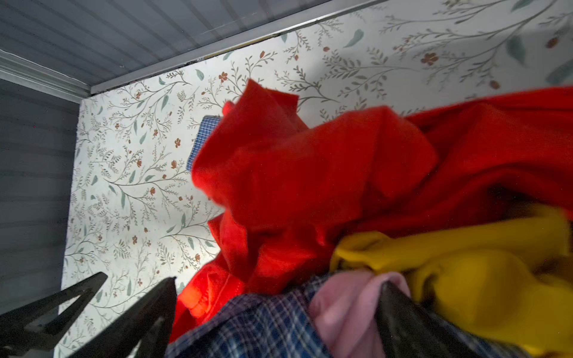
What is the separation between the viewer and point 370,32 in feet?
0.846

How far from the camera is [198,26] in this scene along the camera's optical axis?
1.206 ft

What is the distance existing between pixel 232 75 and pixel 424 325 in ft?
1.213

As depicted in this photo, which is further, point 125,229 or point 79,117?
point 79,117

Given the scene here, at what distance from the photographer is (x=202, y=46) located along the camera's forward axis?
0.405 meters

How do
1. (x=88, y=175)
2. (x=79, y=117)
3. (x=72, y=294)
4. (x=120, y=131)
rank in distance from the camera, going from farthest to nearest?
(x=79, y=117) → (x=88, y=175) → (x=120, y=131) → (x=72, y=294)

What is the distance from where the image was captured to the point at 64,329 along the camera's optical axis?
0.207 meters

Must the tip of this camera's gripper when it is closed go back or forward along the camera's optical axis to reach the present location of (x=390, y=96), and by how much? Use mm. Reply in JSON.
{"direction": "forward", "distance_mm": 148}

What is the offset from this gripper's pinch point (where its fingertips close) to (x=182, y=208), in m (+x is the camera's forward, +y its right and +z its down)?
(0.274, -0.172, 0.008)

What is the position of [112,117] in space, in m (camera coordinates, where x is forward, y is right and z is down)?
(0.486, -0.396, -0.128)

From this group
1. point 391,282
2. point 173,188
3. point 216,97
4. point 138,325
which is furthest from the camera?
point 173,188

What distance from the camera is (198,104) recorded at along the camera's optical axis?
37.3 cm

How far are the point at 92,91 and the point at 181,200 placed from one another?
0.491 m

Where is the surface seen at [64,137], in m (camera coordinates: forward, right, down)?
(0.562, -0.594, -0.098)

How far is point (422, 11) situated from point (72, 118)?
0.833 meters

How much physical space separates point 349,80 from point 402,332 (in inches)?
10.20

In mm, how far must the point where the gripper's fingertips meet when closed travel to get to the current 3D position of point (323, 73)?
268

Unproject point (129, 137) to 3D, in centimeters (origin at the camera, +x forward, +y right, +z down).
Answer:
(45.3, -33.3, -7.7)

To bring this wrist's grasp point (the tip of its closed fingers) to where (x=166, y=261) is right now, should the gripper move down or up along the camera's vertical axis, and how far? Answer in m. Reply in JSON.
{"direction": "down", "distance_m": 0.102}

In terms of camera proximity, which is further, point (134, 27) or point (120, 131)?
point (120, 131)

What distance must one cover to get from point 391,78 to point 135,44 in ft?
1.588

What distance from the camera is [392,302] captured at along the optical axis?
3.15 inches

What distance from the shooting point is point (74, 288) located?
0.664 ft

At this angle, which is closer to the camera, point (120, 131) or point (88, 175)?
point (120, 131)

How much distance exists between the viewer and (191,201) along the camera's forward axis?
36.1 cm

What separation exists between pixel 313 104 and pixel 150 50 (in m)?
0.392

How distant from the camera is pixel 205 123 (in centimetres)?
35.2
